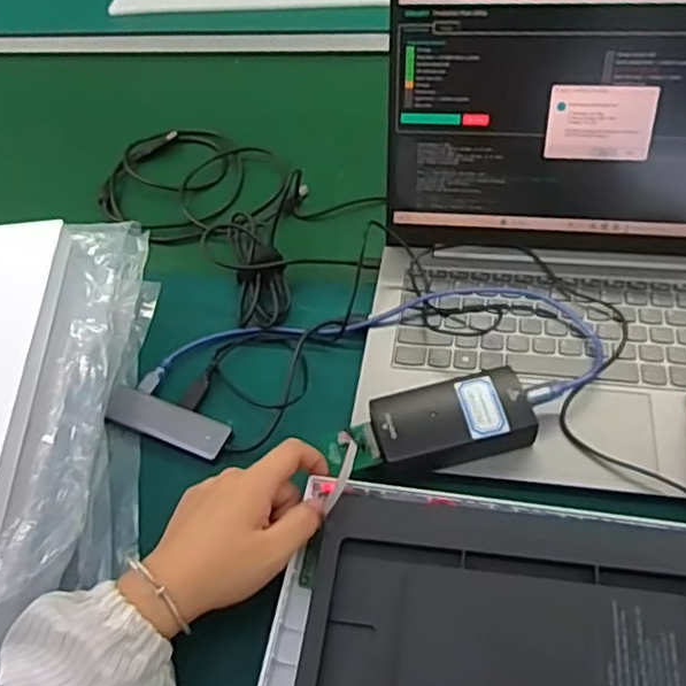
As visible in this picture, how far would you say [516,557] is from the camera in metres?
0.419

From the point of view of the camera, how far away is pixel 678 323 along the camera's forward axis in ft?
1.775

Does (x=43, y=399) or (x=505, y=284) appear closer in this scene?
(x=43, y=399)

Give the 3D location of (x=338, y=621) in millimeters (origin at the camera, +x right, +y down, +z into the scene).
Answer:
(-3, 162, 412)

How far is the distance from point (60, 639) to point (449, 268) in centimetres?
39.4

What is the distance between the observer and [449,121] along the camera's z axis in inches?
22.22

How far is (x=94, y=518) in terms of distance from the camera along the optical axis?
0.489 metres

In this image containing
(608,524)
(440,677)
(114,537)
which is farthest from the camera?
(114,537)

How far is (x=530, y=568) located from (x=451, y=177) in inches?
12.55

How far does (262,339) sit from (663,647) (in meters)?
0.349

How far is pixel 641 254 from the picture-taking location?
588mm

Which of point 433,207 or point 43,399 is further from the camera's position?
point 433,207

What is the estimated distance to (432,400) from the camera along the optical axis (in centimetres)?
48.2

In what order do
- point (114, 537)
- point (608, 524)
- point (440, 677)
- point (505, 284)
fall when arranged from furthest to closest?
point (505, 284)
point (114, 537)
point (608, 524)
point (440, 677)

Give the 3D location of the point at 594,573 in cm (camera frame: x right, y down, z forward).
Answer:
(14.6, 13.4, 40.9)

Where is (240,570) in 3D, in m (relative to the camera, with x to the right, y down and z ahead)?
(-0.059, 0.131, 0.408)

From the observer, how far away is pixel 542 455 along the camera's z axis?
48.3 centimetres

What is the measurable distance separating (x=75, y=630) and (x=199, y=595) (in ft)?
0.221

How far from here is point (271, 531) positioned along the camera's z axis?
0.421 m

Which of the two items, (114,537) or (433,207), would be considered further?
(433,207)

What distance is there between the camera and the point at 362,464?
471mm

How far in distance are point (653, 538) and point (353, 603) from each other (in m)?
0.182

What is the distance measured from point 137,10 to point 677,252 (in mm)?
802
